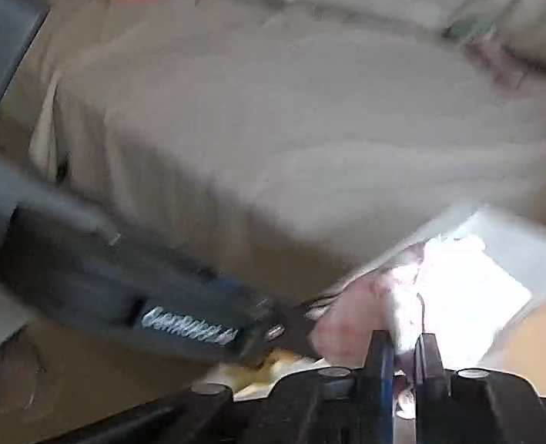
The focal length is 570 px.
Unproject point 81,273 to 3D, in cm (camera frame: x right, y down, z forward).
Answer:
(-4.6, 1.2, 13.2)

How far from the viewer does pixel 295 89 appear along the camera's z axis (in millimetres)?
798

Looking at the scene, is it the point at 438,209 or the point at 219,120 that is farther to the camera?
the point at 219,120

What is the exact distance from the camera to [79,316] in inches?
5.30

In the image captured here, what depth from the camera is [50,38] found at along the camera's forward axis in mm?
1123

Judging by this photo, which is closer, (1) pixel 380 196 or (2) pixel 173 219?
(1) pixel 380 196

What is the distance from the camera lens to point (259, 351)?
0.175 meters

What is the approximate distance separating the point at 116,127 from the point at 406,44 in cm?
51.4

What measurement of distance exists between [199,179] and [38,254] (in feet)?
1.790

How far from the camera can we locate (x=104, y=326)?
0.451 feet

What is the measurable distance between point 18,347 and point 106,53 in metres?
0.948

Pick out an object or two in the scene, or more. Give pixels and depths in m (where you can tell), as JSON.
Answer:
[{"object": "pink pouch", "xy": [385, 306]}, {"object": "grey-covered sofa", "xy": [277, 90], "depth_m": 0.793}]

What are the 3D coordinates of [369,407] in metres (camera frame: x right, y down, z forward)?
(0.015, 0.031, 0.093)

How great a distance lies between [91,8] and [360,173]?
97.4 centimetres

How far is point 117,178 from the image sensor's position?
32.86 inches

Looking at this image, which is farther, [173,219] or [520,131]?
[173,219]

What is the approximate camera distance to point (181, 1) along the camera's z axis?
1.282m

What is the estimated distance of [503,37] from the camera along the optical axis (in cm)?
91.9
